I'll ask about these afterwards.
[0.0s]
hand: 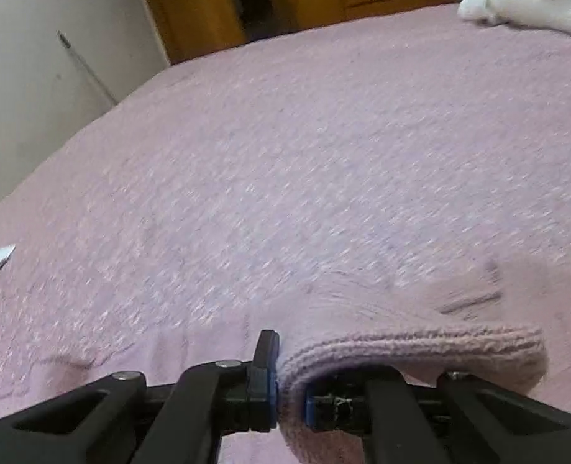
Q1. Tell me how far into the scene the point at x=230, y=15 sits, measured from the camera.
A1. Roughly 272.1cm.

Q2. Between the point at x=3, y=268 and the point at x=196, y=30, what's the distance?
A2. About 278.9cm.

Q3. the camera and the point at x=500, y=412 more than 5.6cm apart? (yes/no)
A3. Yes.

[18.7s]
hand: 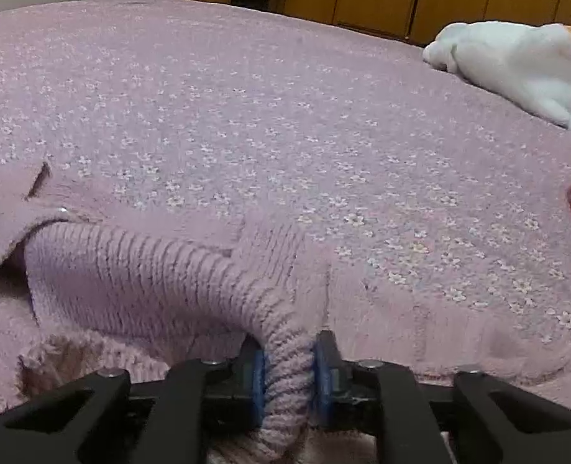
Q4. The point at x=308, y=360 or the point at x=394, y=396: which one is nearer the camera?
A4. It looks like the point at x=394, y=396 is nearer.

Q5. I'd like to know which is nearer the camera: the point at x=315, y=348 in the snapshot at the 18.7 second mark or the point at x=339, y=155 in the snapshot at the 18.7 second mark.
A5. Pretty sure it's the point at x=315, y=348 in the snapshot at the 18.7 second mark.

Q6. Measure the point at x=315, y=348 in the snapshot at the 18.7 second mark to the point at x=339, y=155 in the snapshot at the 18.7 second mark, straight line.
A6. 27.6cm or so.

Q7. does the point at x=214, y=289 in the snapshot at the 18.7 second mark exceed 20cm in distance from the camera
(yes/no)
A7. No.

